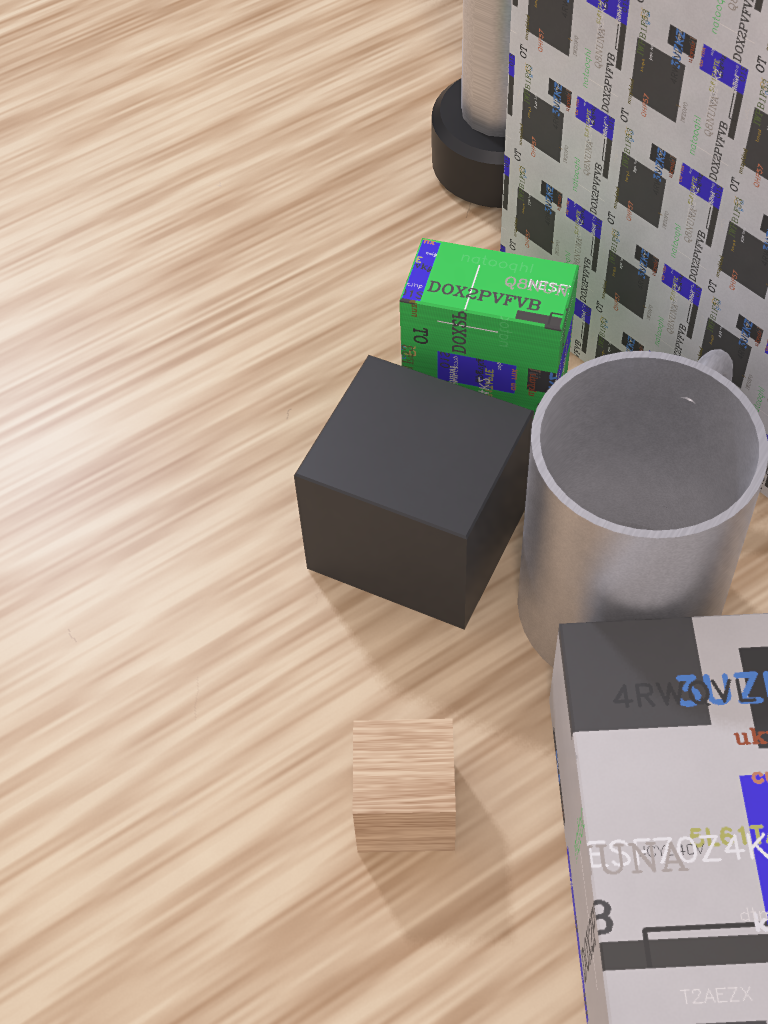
the block at [404, 785] depth estimate (millimetres) = 498
3D distance between the block at [404, 785] and the box at [488, 320] (millimetres) = 176
viewer distance to the mug at [637, 474] (millimetres) = 566
